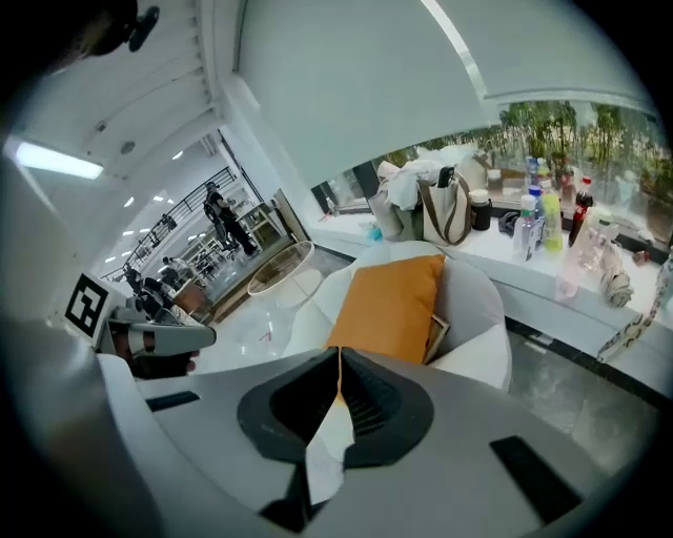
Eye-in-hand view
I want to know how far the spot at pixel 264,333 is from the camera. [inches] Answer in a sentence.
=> The spot at pixel 264,333 appears at a camera distance of 55.7 in.
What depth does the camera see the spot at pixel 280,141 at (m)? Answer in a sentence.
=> In this image, the depth of the spot at pixel 280,141 is roughly 1.395 m.
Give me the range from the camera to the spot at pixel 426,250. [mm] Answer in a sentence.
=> From the viewpoint of this photo, the spot at pixel 426,250 is 565 mm away.
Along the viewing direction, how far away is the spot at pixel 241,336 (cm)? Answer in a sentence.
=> From the lens, the spot at pixel 241,336 is about 155.7 cm away.
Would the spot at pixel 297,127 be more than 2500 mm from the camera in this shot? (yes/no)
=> no
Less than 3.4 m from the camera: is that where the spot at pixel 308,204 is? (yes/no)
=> yes
